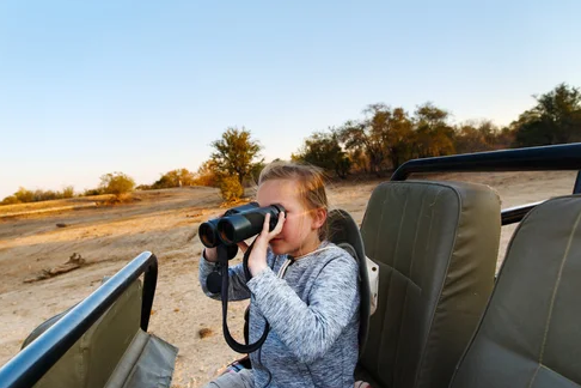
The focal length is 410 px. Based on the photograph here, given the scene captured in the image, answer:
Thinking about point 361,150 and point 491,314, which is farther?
point 361,150

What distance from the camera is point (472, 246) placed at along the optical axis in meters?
1.34

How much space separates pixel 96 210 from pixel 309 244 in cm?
1890

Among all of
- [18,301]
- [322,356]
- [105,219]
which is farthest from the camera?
[105,219]

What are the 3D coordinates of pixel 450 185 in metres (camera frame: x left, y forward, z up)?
(-0.55, 1.46, 0.03)

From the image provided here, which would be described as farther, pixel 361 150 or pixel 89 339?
pixel 361 150

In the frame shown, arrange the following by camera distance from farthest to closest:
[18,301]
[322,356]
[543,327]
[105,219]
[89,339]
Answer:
1. [105,219]
2. [18,301]
3. [322,356]
4. [89,339]
5. [543,327]

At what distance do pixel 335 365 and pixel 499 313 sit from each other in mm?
583

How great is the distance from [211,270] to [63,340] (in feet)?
2.73

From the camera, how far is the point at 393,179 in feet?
6.92

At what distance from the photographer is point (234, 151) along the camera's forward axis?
16.2 m

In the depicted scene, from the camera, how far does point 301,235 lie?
4.79ft

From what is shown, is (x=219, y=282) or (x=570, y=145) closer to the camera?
(x=570, y=145)

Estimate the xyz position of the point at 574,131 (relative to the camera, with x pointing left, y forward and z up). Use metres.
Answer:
(-9.42, 14.33, 2.07)

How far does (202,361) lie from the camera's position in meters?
3.23

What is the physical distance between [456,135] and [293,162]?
1516cm

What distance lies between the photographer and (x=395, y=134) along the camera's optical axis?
1515cm

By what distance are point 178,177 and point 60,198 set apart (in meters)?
7.79

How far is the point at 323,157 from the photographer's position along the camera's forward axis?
1683 cm

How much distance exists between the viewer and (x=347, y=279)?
1355 millimetres

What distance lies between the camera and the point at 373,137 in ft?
52.2

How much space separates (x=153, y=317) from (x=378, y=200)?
3.37 metres

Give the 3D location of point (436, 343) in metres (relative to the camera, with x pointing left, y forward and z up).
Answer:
(-0.46, 1.31, -0.47)
